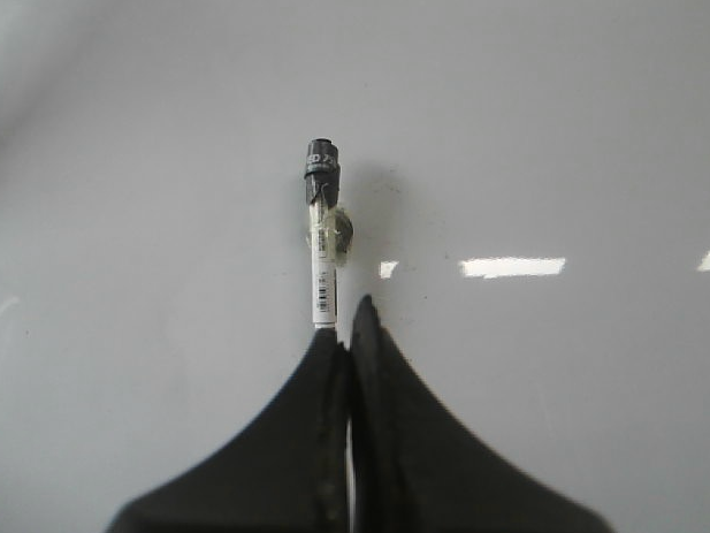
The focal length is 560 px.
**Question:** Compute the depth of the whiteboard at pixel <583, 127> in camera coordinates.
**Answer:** about 0.369 metres

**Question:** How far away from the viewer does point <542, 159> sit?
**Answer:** about 0.367 metres

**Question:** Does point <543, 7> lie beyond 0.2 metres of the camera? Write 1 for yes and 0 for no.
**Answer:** 1

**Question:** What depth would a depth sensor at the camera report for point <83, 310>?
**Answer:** about 0.355 metres

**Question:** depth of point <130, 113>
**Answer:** about 0.368 metres

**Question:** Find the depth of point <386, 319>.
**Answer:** about 0.355 metres

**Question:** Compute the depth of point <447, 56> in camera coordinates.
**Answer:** about 0.373 metres

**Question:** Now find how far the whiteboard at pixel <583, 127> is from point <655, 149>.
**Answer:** about 0.048 metres

